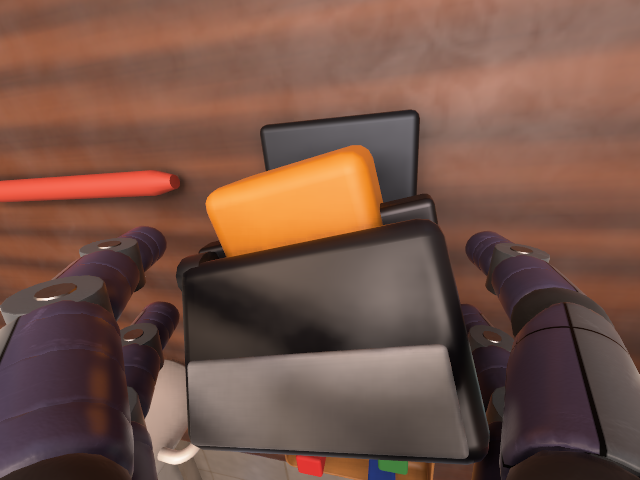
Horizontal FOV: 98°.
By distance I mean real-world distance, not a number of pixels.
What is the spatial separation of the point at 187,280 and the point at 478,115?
0.195 m

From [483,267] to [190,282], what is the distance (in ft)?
0.427

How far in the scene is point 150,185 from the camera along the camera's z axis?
0.229 meters

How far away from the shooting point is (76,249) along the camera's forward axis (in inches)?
12.10

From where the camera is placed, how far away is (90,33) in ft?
0.701

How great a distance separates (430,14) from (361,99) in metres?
0.059

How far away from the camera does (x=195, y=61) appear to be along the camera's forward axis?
0.669 ft

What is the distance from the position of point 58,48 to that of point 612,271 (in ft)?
1.493

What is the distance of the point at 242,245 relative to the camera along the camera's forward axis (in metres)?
0.114

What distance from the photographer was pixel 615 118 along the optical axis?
163 mm

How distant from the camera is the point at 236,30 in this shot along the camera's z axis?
190 millimetres

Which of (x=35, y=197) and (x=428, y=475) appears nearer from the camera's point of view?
(x=35, y=197)

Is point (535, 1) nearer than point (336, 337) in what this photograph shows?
No

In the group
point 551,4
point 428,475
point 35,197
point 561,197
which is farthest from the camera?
point 428,475

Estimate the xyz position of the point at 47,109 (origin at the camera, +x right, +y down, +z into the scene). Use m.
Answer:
(-0.244, -0.117, 0.248)

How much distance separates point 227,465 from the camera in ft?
6.131

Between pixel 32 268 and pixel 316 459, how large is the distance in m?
0.397

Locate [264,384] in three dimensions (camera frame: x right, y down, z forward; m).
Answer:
(-0.019, 0.050, 0.096)

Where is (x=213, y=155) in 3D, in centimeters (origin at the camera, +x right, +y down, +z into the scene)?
(-8.8, -7.0, 22.9)

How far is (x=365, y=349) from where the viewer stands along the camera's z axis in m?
0.088

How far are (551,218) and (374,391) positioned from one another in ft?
0.619

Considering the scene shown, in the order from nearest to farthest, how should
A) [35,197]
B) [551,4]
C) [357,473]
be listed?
[551,4] → [35,197] → [357,473]

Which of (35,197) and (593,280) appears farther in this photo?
(35,197)
